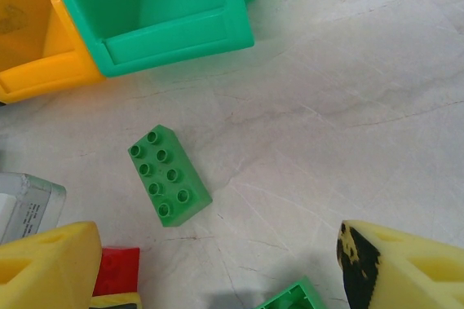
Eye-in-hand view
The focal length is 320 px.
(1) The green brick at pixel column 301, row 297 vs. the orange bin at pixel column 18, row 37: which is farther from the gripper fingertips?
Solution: orange bin
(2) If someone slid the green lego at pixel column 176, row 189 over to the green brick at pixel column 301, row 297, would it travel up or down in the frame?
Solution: down
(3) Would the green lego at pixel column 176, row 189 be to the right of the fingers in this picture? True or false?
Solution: False.
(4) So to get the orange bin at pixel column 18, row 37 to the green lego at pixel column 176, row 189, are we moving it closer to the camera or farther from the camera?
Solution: closer
